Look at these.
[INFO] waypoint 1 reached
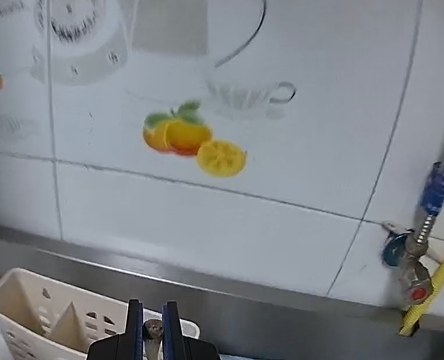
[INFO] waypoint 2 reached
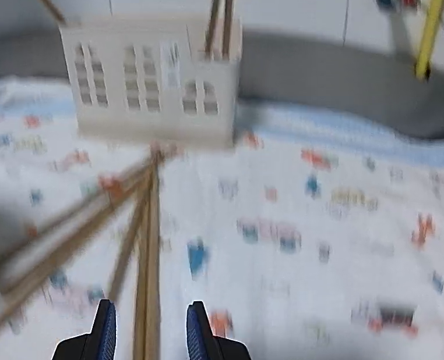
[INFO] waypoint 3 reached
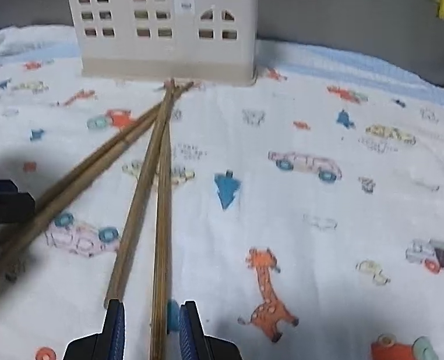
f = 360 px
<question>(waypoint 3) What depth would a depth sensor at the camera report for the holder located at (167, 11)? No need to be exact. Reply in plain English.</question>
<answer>Seen from the camera, the holder located at (167, 11) lies at a depth of 31 centimetres.</answer>
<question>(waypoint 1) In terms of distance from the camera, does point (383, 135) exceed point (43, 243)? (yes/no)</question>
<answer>No</answer>
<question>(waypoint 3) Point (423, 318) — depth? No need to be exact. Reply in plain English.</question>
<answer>The distance between the lens and point (423, 318) is 17 centimetres.</answer>
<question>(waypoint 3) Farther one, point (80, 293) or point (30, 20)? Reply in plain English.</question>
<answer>Of point (80, 293) and point (30, 20), the one sitting further away is point (30, 20).</answer>
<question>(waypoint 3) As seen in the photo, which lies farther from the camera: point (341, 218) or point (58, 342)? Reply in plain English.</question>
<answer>Of the pair point (341, 218) and point (58, 342), the one farther out is point (341, 218).</answer>
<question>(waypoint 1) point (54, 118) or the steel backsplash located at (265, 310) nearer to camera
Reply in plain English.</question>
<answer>Of point (54, 118) and the steel backsplash located at (265, 310), the lower depth value goes to point (54, 118).</answer>
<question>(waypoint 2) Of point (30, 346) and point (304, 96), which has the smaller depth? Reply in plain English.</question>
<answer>Out of point (30, 346) and point (304, 96), closest to the camera is point (30, 346).</answer>
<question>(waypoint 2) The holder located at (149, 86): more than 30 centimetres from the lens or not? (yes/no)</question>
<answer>Yes</answer>
